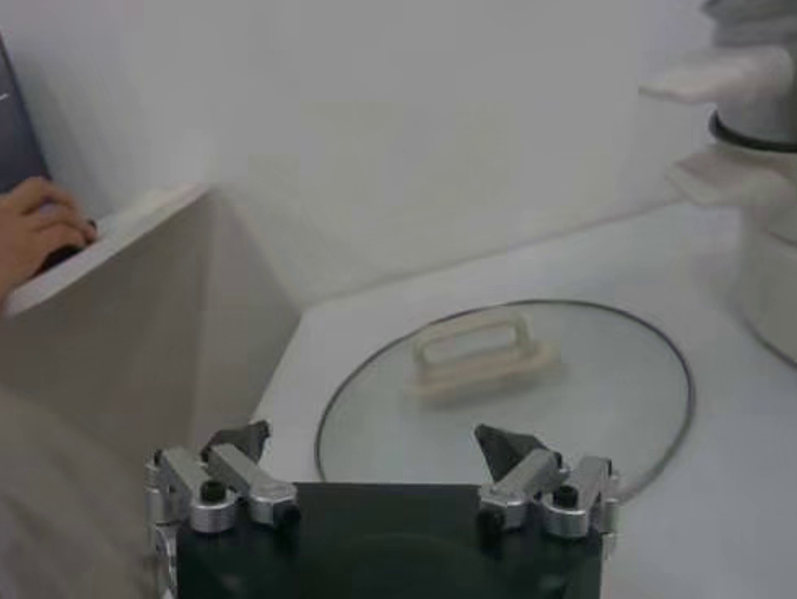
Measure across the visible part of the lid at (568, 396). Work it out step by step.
Physical size ≈ 27.5 cm
Edge pixels: (342, 384), (693, 404)
Apparent size = sqrt((693 - 342)^2 + (404 - 384)^2) = 352 px
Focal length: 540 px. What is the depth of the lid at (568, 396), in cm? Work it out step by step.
Distance from the camera = focal length * physical size / apparent size = 540 * 27.5 / 352 = 42.2 cm
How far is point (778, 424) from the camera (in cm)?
30.3
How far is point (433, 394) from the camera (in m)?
0.43
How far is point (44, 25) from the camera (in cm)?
62.9
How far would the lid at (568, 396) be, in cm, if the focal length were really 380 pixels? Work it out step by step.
Distance from the camera = focal length * physical size / apparent size = 380 * 27.5 / 352 = 29.7 cm
